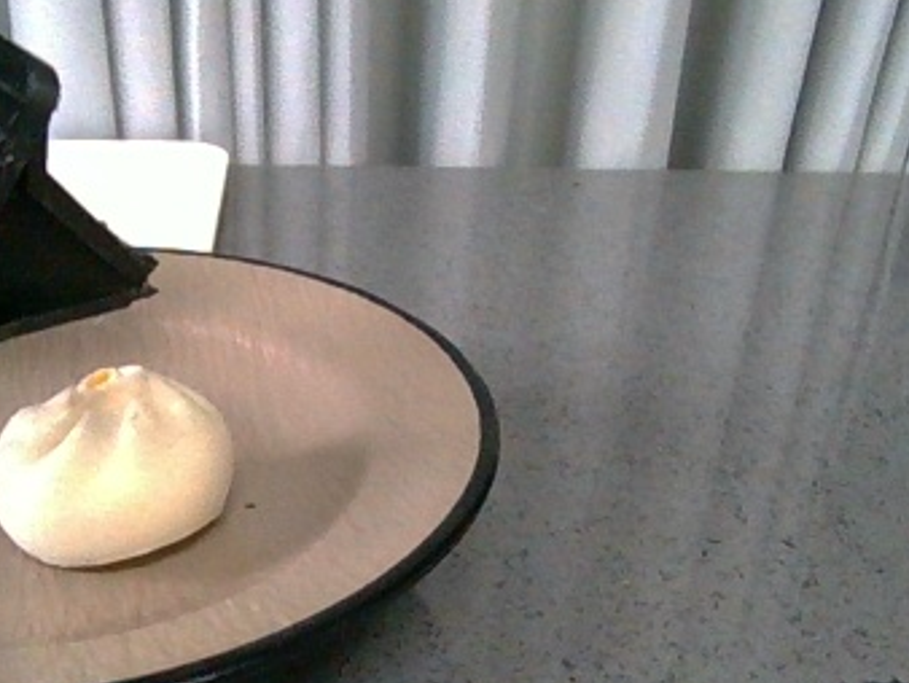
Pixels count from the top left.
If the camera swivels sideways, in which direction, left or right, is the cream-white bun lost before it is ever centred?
right
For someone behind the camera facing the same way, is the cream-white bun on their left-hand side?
yes
